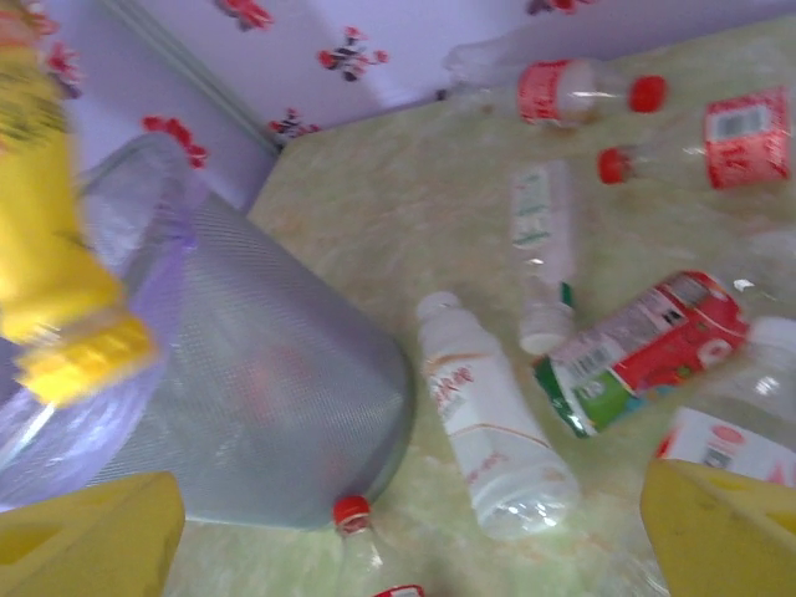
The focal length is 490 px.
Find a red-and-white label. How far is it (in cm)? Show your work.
Position in the image: (748, 127)
Edges: (743, 96), (752, 182)
Size in the image = sqrt((752 - 743)^2 + (182 - 96)^2) = 86 px
Actual size: about 5.9 cm
Distance from the camera = focal length * actual size / size in the image = 490 * 5.9 / 86 = 33.6 cm
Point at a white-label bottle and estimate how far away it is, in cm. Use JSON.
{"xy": [520, 484], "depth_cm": 29.0}
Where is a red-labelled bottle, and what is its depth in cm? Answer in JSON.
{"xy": [374, 571], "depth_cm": 38.3}
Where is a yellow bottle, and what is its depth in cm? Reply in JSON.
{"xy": [70, 320], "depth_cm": 16.7}
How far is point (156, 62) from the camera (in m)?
0.783
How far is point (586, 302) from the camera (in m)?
0.394
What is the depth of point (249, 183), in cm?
92.1
